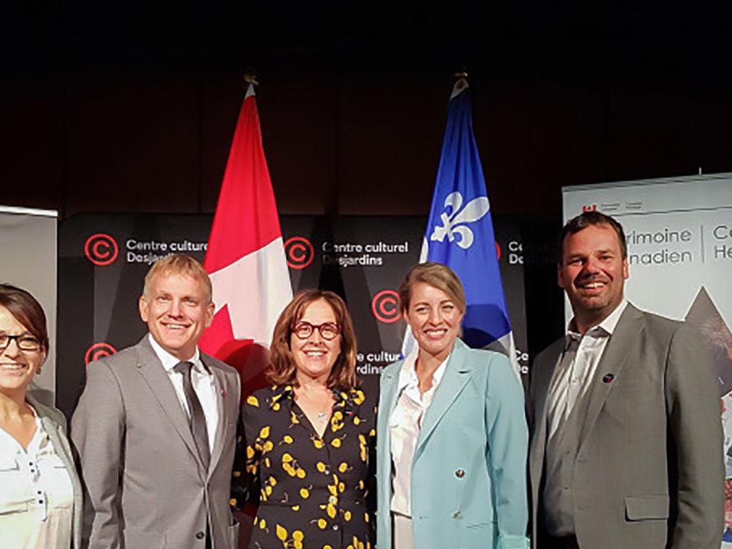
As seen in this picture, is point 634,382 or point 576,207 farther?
point 576,207

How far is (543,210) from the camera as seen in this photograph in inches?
206

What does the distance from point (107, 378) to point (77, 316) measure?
167cm

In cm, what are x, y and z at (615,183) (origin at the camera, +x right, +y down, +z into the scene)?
(129, -47, 461)

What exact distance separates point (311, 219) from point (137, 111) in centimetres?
120

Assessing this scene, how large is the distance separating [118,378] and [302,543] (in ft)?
3.02

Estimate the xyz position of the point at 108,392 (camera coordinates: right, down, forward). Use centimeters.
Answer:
(-96, 44, 328)

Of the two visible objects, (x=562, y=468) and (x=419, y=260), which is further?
(x=419, y=260)

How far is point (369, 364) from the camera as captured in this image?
4.99 meters

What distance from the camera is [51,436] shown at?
10.0ft

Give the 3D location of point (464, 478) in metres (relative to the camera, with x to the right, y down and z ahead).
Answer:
(0.36, 0.76, 3.30)

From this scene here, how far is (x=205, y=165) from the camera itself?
17.0ft

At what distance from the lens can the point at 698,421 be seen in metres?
3.13

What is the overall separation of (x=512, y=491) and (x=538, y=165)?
2502 millimetres

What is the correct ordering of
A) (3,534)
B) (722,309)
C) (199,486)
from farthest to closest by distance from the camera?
(722,309)
(199,486)
(3,534)

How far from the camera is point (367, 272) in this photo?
5.03 metres

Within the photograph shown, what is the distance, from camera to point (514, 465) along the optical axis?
3.30m

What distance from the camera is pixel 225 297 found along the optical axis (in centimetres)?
446

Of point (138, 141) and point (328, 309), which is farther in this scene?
point (138, 141)

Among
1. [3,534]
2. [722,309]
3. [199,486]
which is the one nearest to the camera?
[3,534]

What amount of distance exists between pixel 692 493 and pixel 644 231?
176 cm

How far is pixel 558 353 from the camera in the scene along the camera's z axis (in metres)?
3.63

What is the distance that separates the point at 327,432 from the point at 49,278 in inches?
69.7
